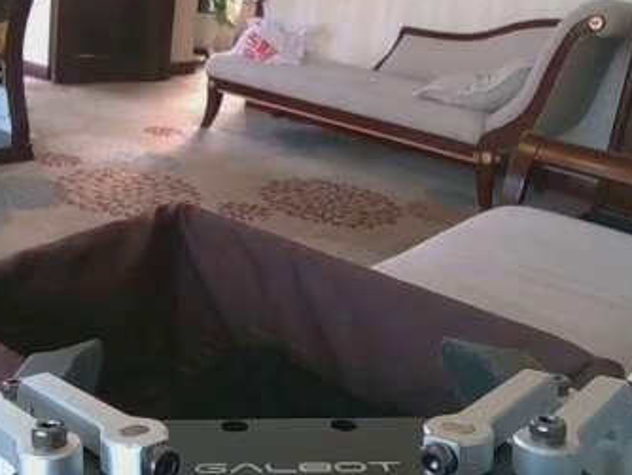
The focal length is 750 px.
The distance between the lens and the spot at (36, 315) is 57.5 cm.
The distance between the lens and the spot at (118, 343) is 66.1 cm.
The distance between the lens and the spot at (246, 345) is 71.2 cm.
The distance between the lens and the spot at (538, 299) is 119.1 cm.
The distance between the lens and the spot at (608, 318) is 116.0 cm.
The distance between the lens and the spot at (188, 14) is 484.6 cm.
